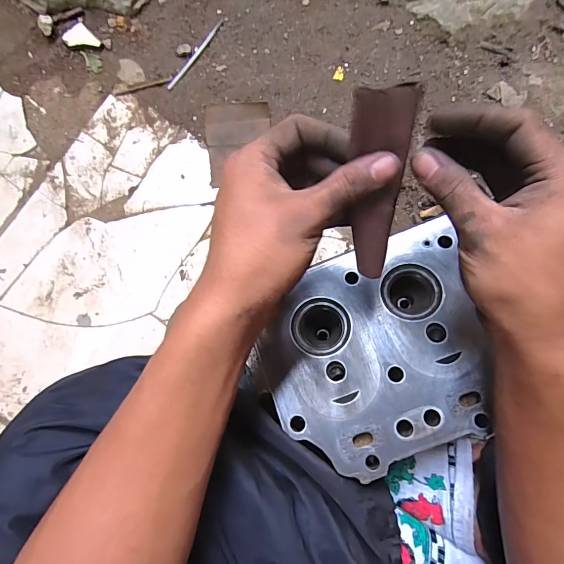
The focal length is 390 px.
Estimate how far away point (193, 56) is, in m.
0.47
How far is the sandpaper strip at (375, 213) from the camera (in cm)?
23.7
